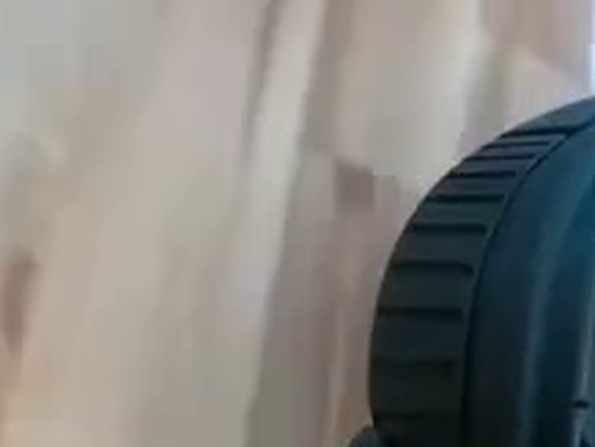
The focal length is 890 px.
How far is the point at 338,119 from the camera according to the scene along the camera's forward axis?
0.187m

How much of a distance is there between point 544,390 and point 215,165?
9.5cm

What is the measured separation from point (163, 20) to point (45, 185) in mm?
39

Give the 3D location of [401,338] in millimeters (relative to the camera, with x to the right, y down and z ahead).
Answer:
(12, 13, 99)

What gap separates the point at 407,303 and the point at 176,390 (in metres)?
0.069

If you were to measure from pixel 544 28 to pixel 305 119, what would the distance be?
83 mm

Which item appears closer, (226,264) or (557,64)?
(226,264)

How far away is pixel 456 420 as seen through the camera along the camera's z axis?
8.9cm

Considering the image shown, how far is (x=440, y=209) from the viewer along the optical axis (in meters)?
0.108

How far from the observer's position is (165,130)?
165 millimetres

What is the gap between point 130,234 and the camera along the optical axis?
15.8 cm

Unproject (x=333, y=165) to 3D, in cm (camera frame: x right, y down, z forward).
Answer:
(0.8, -1.1, 18.5)

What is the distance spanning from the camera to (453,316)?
0.095 meters

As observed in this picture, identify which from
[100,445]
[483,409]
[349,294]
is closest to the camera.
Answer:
[483,409]

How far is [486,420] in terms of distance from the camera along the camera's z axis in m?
0.088

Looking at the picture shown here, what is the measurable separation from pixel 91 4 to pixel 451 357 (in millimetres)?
99

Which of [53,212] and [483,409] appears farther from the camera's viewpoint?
[53,212]

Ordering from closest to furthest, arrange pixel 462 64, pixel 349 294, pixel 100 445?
pixel 100 445 → pixel 349 294 → pixel 462 64

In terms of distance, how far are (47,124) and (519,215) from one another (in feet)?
0.281

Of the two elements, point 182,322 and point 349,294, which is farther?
point 349,294

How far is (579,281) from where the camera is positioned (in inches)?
3.61

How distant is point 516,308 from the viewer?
0.091 meters

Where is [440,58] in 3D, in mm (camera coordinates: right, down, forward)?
(33, -37, 207)
